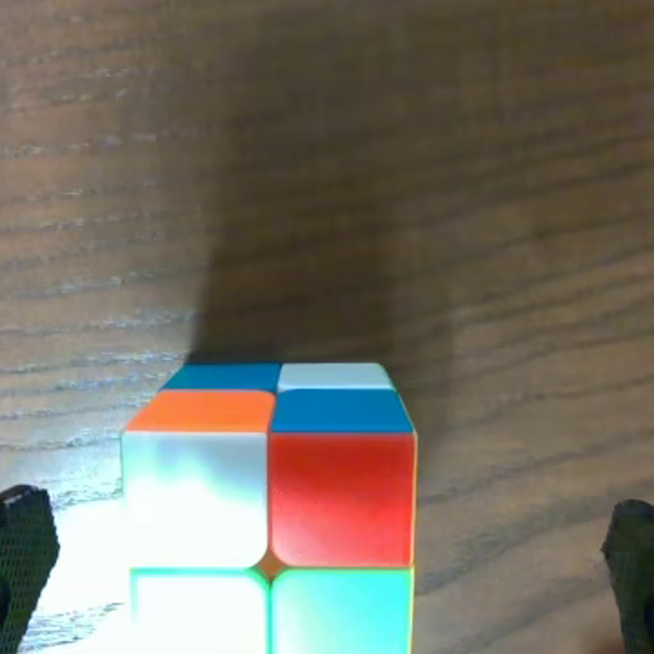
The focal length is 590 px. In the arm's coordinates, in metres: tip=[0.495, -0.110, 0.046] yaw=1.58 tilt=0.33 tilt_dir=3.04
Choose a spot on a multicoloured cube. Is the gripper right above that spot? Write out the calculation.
Multicoloured cube: at (267, 445)
Where the gripper would land: (323, 525)
Error right in the image ≈ -0.010 m
Error up in the image ≈ 0.014 m
Image right, in the arm's axes = (cos(yaw), sin(yaw)) = (cos(1.58), sin(1.58)) = (-0.009, 1.000)
Image up, in the arm's axes = (-sin(yaw), cos(yaw)) = (-1.000, -0.009)
Move = error right * image right + error up * image up = -0.010 * (-0.009, 1.000) + 0.014 * (-1.000, -0.009) = (-0.014, -0.010) m
Target = tip + move = (0.495, -0.110) + (-0.014, -0.010) = (0.481, -0.120) m
Distance to move = sqrt((-0.014)^2 + (-0.010)^2) = 0.017 m
Lined up (within 0.02 m)? 0.017 < 0.02, so yes
